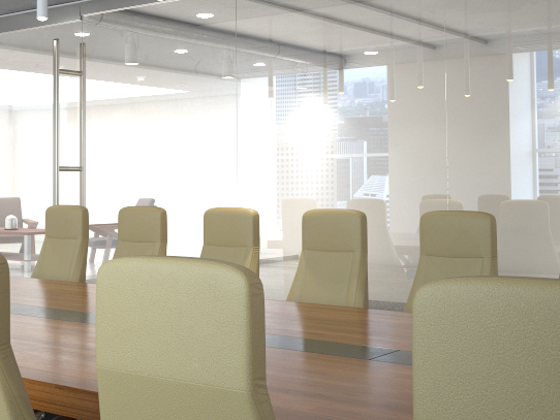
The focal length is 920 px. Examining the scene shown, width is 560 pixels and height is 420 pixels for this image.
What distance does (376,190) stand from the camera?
757 centimetres

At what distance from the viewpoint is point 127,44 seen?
9028 millimetres

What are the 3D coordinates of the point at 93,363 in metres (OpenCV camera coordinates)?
(-0.70, 0.58, 3.42)

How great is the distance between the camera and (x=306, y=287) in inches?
228

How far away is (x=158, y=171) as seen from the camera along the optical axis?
884cm

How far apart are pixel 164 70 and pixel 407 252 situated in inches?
119

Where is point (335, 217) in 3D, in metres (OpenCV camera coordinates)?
(0.34, 0.04, 5.74)

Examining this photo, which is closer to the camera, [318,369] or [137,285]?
[137,285]

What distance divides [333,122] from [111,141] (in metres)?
2.59

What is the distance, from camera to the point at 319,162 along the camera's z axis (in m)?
7.85

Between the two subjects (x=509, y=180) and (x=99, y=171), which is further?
(x=99, y=171)

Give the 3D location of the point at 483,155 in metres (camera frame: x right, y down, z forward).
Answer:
(1.52, -0.42, 7.07)

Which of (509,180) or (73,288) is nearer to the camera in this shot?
(73,288)

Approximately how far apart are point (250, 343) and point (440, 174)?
5573mm

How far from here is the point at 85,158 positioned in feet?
30.8

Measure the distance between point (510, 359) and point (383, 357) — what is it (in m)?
2.08

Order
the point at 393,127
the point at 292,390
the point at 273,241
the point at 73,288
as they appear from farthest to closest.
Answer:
the point at 273,241 > the point at 393,127 > the point at 73,288 > the point at 292,390

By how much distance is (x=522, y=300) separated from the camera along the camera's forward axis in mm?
1562

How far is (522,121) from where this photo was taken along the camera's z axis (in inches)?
272

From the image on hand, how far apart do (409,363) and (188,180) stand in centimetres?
537

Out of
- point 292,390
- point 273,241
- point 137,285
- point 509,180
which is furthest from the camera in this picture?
point 273,241

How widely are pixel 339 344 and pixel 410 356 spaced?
0.36 m

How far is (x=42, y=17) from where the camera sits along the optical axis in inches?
223
